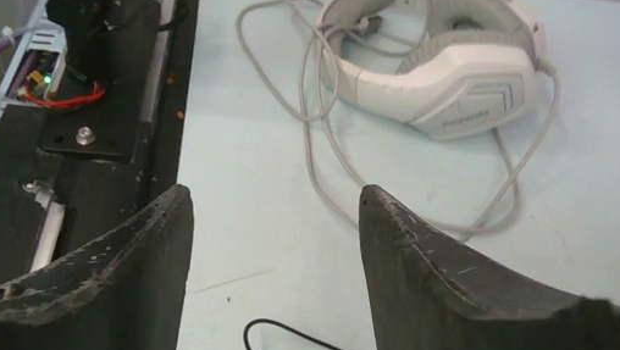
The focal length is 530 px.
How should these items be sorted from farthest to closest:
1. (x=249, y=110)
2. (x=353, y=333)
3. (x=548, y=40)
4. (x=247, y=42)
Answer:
(x=548, y=40)
(x=247, y=42)
(x=249, y=110)
(x=353, y=333)

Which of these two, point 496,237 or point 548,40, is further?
point 548,40

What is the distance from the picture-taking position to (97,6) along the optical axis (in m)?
0.342

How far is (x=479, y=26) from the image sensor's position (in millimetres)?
476

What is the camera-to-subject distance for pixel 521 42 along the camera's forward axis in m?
0.436

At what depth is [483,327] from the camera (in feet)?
0.204

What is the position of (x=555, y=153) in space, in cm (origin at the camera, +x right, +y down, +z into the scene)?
(22.7, -2.2, 50.2)

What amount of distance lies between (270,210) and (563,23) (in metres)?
0.467

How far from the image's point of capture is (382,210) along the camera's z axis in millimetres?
121

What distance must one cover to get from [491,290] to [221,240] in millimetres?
316

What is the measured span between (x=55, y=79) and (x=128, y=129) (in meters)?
0.089

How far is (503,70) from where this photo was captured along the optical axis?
0.411 m

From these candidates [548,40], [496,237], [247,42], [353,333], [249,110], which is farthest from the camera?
[548,40]

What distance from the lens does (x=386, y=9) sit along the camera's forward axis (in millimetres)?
556

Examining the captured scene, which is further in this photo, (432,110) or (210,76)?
(210,76)

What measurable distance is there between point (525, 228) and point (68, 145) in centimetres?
36.7

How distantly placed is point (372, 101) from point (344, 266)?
14.2 centimetres

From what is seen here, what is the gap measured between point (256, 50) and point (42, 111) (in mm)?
206

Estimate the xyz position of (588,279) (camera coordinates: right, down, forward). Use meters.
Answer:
(0.213, 0.079, 0.422)

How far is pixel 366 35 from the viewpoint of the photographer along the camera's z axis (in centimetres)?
55.1

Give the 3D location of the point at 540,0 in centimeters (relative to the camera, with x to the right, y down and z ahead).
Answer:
(29.2, -22.3, 67.1)

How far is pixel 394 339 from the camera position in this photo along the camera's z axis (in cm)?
10.8
